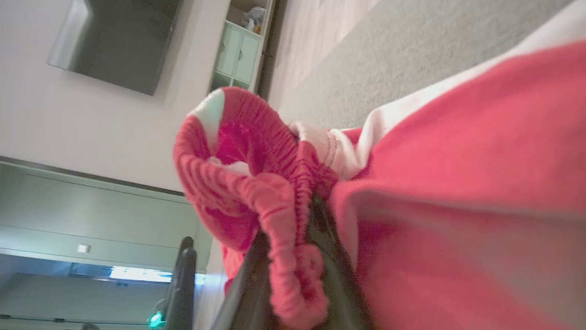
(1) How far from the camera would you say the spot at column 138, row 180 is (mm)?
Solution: 2053
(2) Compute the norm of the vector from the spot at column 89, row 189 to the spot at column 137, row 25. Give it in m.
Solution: 1.549
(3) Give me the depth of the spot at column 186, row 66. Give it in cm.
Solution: 225.8
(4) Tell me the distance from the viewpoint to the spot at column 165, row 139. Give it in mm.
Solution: 2125
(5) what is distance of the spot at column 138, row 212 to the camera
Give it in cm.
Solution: 260.3
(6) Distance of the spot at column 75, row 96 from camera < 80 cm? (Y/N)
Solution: N
